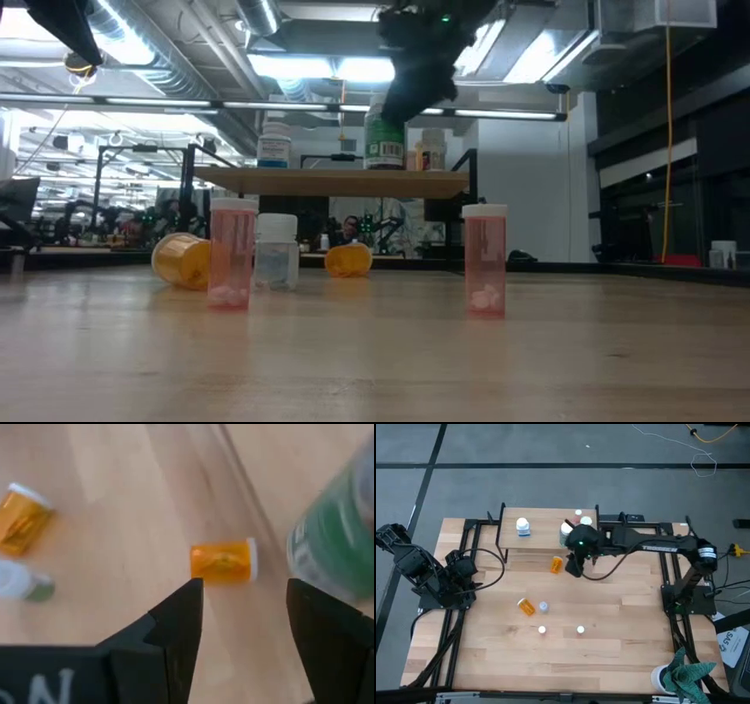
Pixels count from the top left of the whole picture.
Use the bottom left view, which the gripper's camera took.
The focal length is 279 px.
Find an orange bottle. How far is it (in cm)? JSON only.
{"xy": [223, 561], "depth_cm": 28.2}
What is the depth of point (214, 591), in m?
0.30
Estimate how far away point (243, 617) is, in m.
0.29
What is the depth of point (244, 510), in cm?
33.1
